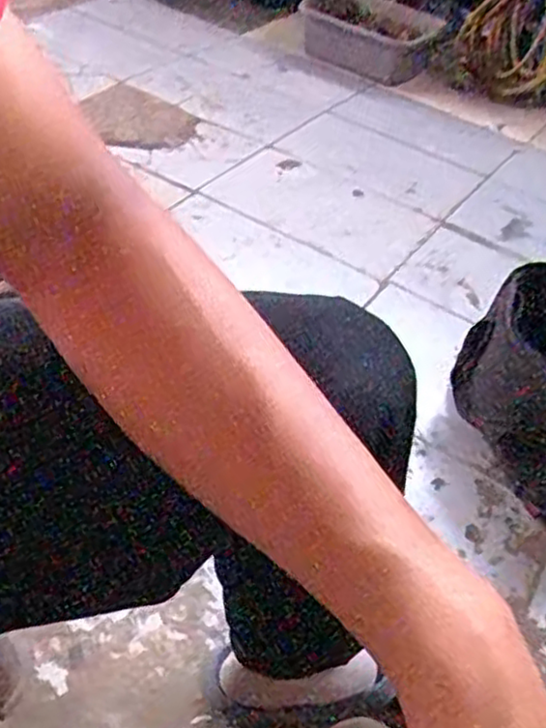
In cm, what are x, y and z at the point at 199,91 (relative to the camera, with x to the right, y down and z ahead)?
(-16.4, -60.8, 161.9)

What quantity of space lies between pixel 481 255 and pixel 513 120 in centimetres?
64.0

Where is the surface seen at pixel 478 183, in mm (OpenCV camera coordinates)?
(431, -377, 1504)

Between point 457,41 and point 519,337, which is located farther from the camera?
point 457,41

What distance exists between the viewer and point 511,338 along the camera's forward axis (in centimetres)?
91.7

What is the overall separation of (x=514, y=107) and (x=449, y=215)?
45.0 cm

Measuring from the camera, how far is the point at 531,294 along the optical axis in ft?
3.080

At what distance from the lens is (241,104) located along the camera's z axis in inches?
63.23

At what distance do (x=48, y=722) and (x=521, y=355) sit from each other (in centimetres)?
67.7

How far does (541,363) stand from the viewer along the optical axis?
88.3 centimetres

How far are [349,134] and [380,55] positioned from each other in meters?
0.464

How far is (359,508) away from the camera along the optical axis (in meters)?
0.238

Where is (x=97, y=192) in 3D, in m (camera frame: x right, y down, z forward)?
(-0.068, -0.066, 0.279)

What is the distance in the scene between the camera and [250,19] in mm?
1842

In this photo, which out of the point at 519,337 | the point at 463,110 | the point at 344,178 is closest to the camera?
the point at 519,337

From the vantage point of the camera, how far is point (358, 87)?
1691mm

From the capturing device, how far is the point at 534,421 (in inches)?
36.08

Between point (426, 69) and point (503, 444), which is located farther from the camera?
point (426, 69)

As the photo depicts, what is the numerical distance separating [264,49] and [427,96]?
42.2cm

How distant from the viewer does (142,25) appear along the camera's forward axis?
1.820 meters

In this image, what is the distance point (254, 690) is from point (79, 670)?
0.176 m

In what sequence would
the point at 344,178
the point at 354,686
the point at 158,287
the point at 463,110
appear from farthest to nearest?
the point at 463,110 → the point at 344,178 → the point at 354,686 → the point at 158,287

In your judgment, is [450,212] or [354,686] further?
[450,212]
